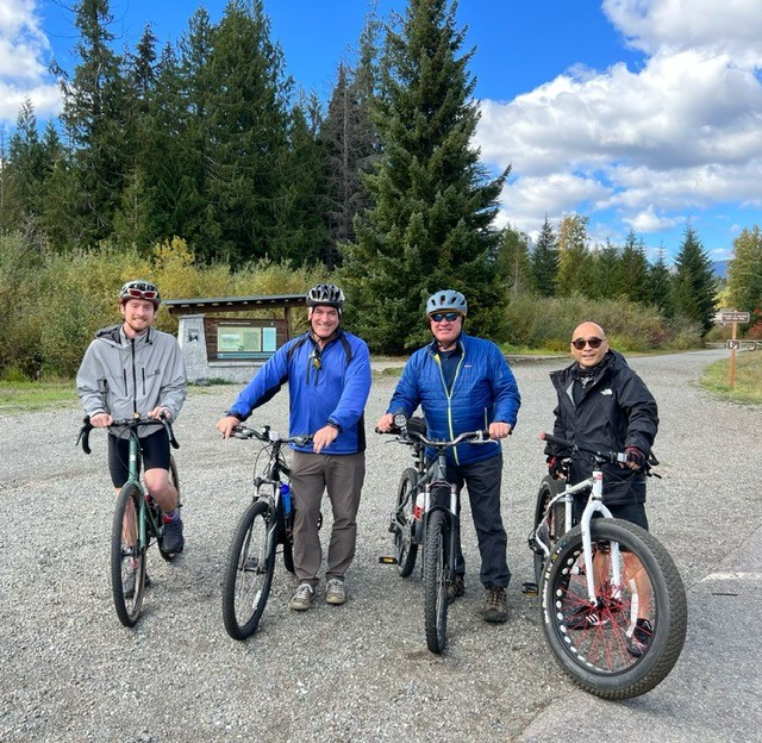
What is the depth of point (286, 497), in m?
4.074
